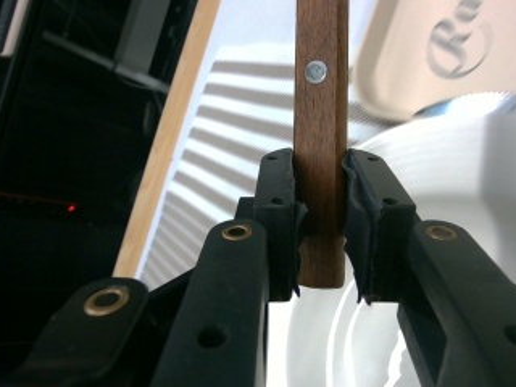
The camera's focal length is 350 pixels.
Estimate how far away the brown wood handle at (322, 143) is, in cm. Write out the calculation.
Physical span ≈ 1.6 cm
Opposite edges: (293, 143), (345, 144)
Span in pixels = √((345 - 293)² + (144 - 143)²) = 52 px
Depth = focal length × physical span / span in pixels = 350 × 1.6 / 52 = 10.8 cm
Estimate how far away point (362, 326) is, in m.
0.17
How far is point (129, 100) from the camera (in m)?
1.59
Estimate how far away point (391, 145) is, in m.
0.16
